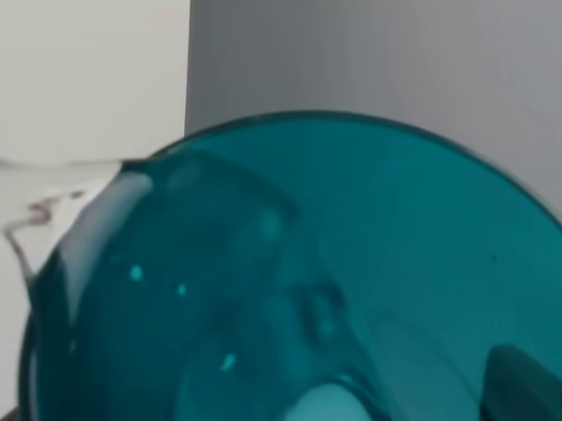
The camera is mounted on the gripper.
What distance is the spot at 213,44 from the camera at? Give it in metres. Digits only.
0.43
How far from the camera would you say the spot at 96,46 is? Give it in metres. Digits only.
0.30
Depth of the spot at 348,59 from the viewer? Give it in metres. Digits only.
0.41
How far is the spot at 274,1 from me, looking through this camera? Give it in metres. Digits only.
0.42
